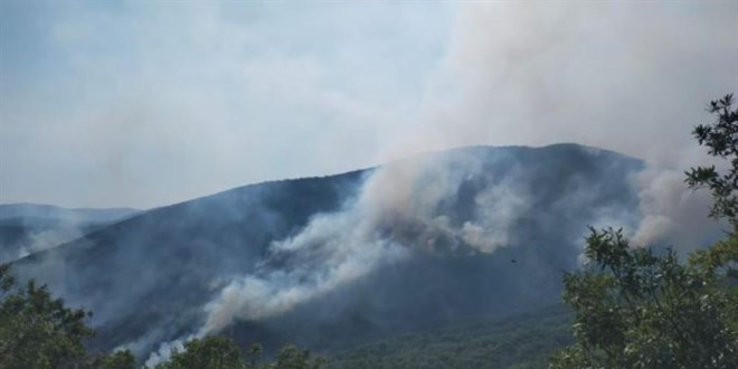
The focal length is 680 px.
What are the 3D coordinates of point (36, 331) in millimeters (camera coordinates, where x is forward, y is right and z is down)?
(42094, -20639, 9123)

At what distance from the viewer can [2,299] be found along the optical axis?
184 ft

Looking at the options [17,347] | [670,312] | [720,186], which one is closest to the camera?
[720,186]

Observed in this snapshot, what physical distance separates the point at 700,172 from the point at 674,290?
18.6 ft

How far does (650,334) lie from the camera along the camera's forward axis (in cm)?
2212

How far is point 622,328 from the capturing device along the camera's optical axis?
23.9 meters

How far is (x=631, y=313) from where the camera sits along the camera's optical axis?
81.1 feet

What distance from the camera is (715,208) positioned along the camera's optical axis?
19562mm

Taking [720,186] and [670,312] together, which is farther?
[670,312]

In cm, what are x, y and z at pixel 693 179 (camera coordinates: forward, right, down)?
(1895, 907, -14)

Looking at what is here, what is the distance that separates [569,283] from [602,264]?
1.98m

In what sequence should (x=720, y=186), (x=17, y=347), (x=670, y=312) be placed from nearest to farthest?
(x=720, y=186) → (x=670, y=312) → (x=17, y=347)

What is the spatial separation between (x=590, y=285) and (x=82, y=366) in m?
41.5

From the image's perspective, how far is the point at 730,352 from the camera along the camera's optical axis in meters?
20.6

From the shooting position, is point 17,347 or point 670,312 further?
point 17,347

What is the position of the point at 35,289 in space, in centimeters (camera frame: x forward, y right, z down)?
(5862, -2884, 903)

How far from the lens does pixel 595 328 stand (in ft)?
78.6

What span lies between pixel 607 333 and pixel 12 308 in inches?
1884

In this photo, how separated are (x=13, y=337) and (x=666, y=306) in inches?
1436

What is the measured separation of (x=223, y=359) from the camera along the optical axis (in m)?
43.1

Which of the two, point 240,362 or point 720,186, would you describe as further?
point 240,362

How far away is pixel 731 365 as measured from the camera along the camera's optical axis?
65.9 ft

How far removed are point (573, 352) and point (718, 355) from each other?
604cm
